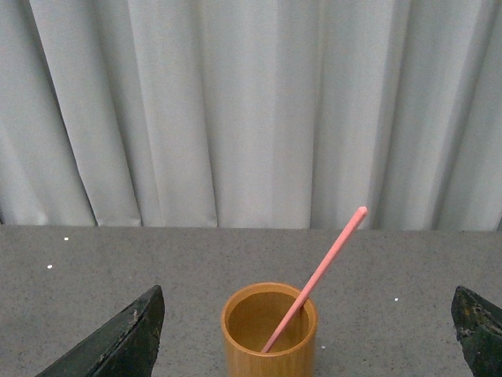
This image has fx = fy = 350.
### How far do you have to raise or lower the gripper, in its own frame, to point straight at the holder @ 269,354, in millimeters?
The gripper's vertical error to the holder @ 269,354, expressed in its own frame, is 150 millimeters down.

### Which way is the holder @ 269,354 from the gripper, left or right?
In this image, the holder @ 269,354 sits on the gripper's left.

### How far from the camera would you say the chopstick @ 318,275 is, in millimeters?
Measured from the camera, the chopstick @ 318,275 is 288 millimeters away.

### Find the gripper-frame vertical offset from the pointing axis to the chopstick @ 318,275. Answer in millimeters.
In the gripper's frame, the vertical correction needed to align with the chopstick @ 318,275 is 116 millimeters down.

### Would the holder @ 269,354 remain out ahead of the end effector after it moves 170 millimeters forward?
no

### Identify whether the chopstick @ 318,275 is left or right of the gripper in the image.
To bring the tool in line with the chopstick @ 318,275, nudge it right.

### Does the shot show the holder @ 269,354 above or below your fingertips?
In the shot, the holder @ 269,354 is below the fingertips.

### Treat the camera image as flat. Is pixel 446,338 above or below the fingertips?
Pixel 446,338 appears below the fingertips in the camera image.

